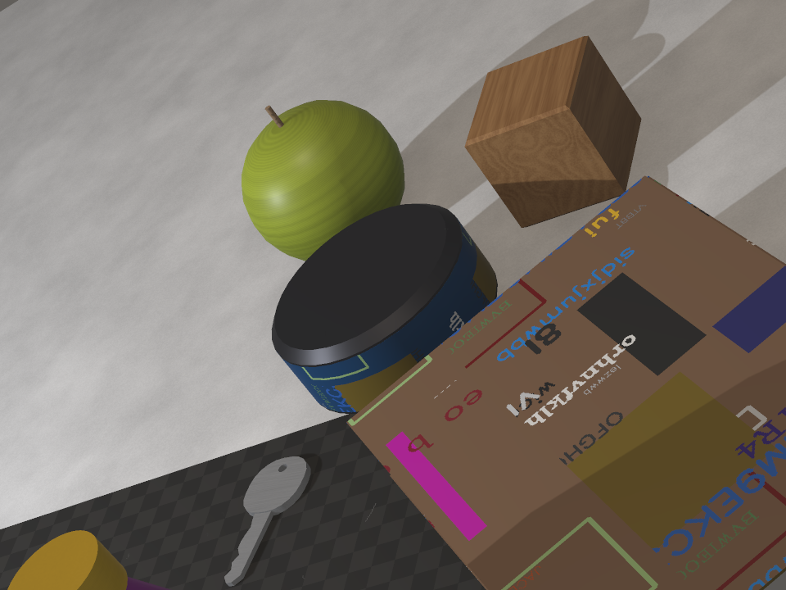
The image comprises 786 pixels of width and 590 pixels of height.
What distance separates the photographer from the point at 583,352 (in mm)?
688

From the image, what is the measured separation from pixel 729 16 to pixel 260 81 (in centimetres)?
29.4

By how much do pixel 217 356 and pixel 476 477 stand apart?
241 millimetres

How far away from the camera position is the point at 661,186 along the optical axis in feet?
2.41

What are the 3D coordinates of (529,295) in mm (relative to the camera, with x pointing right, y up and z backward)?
(47, 0, -730)

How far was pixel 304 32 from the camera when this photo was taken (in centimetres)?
108.3

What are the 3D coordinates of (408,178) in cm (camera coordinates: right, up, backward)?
(0.7, 5.0, -90.7)

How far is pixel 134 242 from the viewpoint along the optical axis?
1.01 meters

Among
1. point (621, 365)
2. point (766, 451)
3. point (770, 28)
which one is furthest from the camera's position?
point (770, 28)

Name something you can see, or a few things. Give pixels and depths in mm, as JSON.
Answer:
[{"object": "key", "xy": [266, 504], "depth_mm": 777}]

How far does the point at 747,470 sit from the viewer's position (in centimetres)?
60.1

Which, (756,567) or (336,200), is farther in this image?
(336,200)

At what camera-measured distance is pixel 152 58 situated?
117.2cm

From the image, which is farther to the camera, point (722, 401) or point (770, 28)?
point (770, 28)

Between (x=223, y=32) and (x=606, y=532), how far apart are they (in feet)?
1.93

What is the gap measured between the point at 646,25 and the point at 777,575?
1.231 feet

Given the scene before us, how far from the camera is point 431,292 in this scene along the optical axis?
0.76 m

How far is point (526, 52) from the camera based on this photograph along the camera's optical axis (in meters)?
0.93
